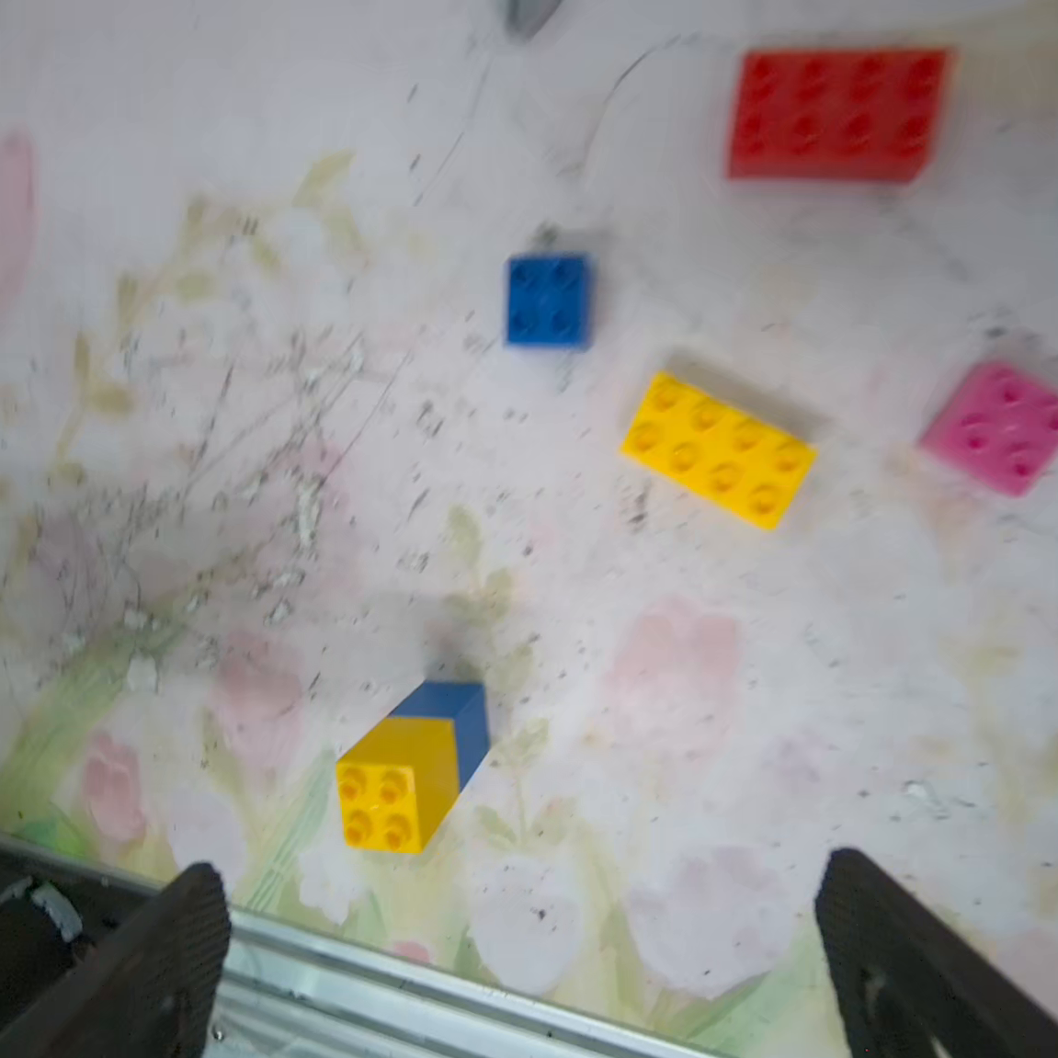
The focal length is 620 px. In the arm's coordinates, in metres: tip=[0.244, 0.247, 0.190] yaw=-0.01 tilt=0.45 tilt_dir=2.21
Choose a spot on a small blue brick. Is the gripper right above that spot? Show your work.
Small blue brick: pixel (547, 278)
Spot straight below the gripper: (638, 619)
Gap right in the image ≈ -0.035 m
Gap up in the image ≈ 0.129 m
Image right, in the arm's axes = (cos(yaw), sin(yaw)) = (cos(-0.01), sin(-0.01)) = (1.000, -0.010)
Image up, in the arm's axes = (-sin(yaw), cos(yaw)) = (0.010, 1.000)
Move = gap right × image right + gap up × image up = -0.035 × (1.000, -0.010) + 0.129 × (0.010, 1.000) = (-0.034, 0.129) m
Goal = tip + move = (0.244, 0.247) + (-0.034, 0.129) = (0.210, 0.376) m
Length of the move = √((-0.034)² + 0.129²) = 0.133 m
Lined up (within 0.02 m)? 0.133 ≥ 0.02, so no
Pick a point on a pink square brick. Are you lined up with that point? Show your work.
Pink square brick: pixel (1006, 423)
Spot straight below the gripper: (638, 619)
Gap right in the image ≈ 0.119 m
Gap up in the image ≈ 0.075 m
Image right, in the arm's axes = (cos(yaw), sin(yaw)) = (cos(-0.01), sin(-0.01)) = (1.000, -0.010)
Image up, in the arm's axes = (-sin(yaw), cos(yaw)) = (0.010, 1.000)
Move = gap right × image right + gap up × image up = 0.119 × (1.000, -0.010) + 0.075 × (0.010, 1.000) = (0.120, 0.074) m
Goal = tip + move = (0.244, 0.247) + (0.120, 0.074) = (0.364, 0.321) m
Length of the move = √(0.120² + 0.074²) = 0.141 m
Lined up (within 0.02 m)? 0.141 ≥ 0.02, so no
